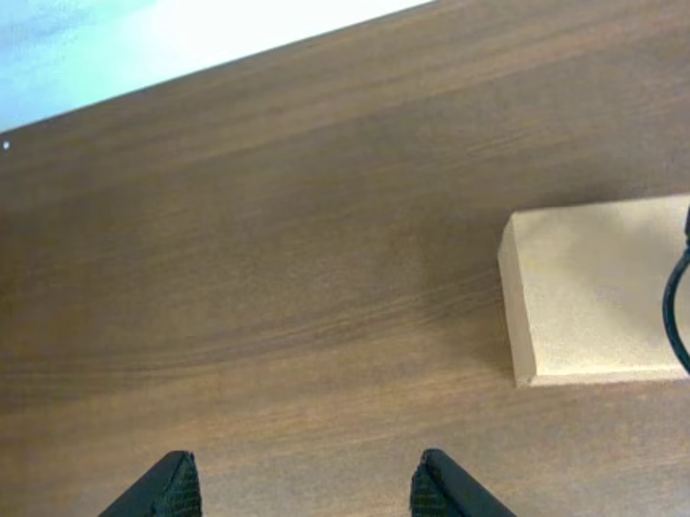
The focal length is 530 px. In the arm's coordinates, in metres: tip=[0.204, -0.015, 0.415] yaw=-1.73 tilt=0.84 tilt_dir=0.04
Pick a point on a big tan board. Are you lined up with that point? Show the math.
Big tan board: at (590, 256)
Going straight down, the gripper lands at: (410, 490)
Offset right in the image ≈ 0.153 m
Offset up in the image ≈ 0.171 m
Image right, in the arm's axes = (cos(yaw), sin(yaw)) = (cos(-1.73), sin(-1.73)) = (-0.159, -0.987)
Image up, in the arm's axes = (-sin(yaw), cos(yaw)) = (0.987, -0.159)
Move = offset right * image right + offset up * image up = 0.153 * (-0.159, -0.987) + 0.171 * (0.987, -0.159) = (0.144, -0.178) m
New position = tip + move = (0.204, -0.015) + (0.144, -0.178) = (0.348, -0.193) m
Distance to move = sqrt(0.144^2 + (-0.178)^2) = 0.229 m
Lined up (within 0.02 m)? 0.229 >= 0.02, so no
